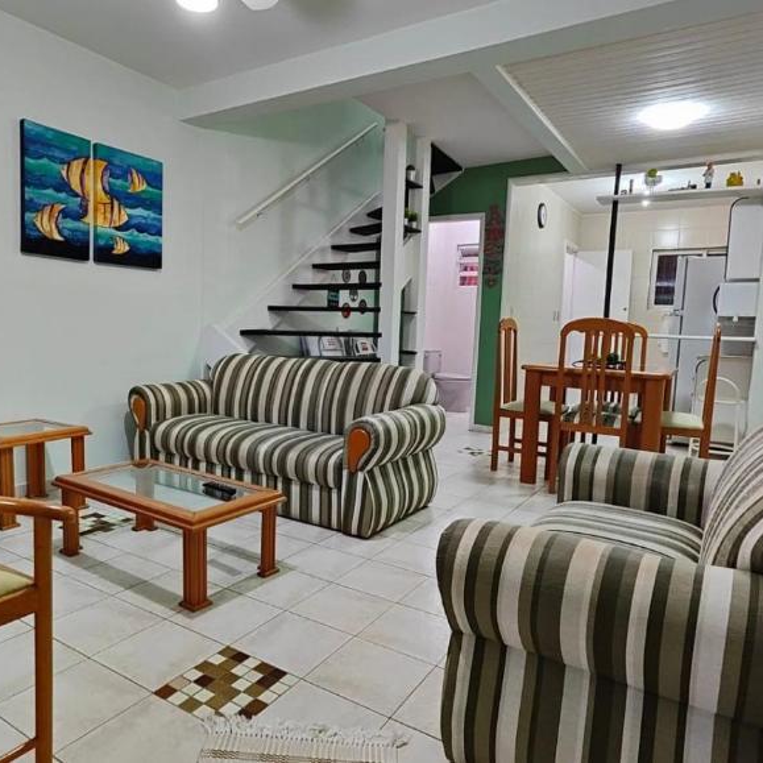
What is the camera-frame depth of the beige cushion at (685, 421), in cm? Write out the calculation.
Edges: (662, 422), (702, 420)
Actual span parallel to the image plane ≈ 24.4 cm
Span in the image = √((702 - 662)² + (422 - 420)²) = 40 px
Focal length ≈ 600 px
Depth = focal length · actual span / span in the image = 600 · 24.4 / 40 = 366.0 cm
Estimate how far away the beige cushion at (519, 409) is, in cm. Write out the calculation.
Edges: (499, 408), (554, 409)
Actual span parallel to the image plane ≈ 37.3 cm
Span in the image = √((554 - 499)² + (409 - 408)²) = 55 px
Depth = focal length · actual span / span in the image = 600 · 37.3 / 55 = 406.9 cm
